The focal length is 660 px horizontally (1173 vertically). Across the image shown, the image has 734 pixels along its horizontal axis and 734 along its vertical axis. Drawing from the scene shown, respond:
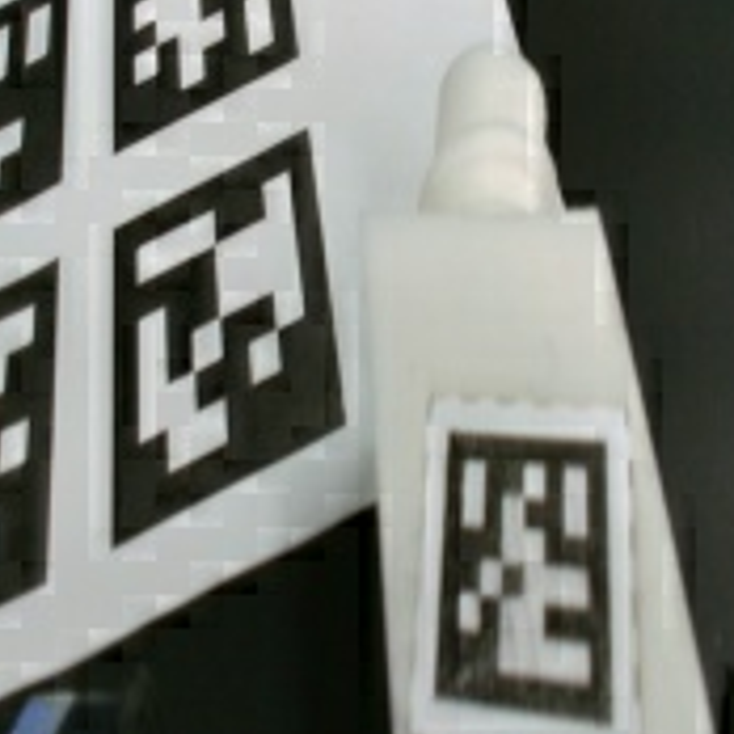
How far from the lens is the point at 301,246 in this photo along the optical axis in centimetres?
14.6

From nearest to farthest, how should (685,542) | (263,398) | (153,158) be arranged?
(685,542)
(263,398)
(153,158)

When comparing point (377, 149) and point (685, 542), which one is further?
point (377, 149)

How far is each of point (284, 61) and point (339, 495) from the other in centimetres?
6.9

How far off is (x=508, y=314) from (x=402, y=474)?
0.065 ft

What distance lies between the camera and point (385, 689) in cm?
11.4

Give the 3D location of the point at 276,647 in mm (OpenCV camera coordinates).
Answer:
(-16, 28, 121)

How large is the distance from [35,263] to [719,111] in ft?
0.503

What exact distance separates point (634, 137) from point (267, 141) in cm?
8.2

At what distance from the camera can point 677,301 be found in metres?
0.124

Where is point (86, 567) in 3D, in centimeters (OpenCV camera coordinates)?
(-5.5, 2.2, 13.3)

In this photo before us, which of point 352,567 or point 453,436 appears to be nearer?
point 453,436

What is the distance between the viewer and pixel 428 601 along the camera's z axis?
0.083m

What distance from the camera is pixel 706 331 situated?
12.1cm

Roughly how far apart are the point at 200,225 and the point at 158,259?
0.010m

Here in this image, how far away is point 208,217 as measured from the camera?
0.506 ft

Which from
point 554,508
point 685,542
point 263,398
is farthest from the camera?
point 263,398

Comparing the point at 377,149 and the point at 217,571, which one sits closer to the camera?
the point at 217,571

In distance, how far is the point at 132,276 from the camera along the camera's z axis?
0.154 m

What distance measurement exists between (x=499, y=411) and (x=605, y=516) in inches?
0.61

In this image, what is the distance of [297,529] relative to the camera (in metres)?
0.126

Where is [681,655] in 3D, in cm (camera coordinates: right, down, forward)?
(3.6, 1.9, 7.4)

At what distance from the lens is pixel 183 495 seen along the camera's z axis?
5.25 inches
